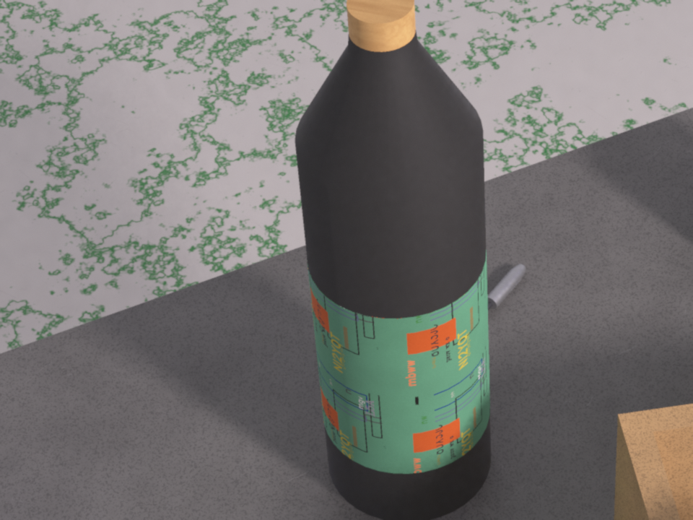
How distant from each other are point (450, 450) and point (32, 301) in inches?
51.44

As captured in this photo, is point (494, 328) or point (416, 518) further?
point (494, 328)

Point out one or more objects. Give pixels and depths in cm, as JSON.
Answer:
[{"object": "bottle", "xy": [397, 271], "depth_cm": 104.1}]

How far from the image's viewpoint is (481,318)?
1101 mm

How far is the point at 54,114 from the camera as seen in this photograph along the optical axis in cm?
260.3

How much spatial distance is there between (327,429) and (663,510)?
0.215m

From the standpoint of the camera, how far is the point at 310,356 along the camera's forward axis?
126.0cm

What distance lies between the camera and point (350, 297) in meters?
1.061

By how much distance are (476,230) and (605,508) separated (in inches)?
7.85

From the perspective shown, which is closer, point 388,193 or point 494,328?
point 388,193

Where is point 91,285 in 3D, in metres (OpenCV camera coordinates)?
(-0.274, 0.028, 2.398)

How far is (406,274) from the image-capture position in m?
1.042

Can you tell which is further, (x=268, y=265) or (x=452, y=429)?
(x=268, y=265)

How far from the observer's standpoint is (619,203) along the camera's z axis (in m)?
1.334

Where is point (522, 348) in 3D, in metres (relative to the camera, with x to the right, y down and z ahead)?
(0.099, 0.050, 1.255)

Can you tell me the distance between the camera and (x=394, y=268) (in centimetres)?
103.9

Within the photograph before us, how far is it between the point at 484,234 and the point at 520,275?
21.7 cm

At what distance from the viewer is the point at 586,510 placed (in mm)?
1170
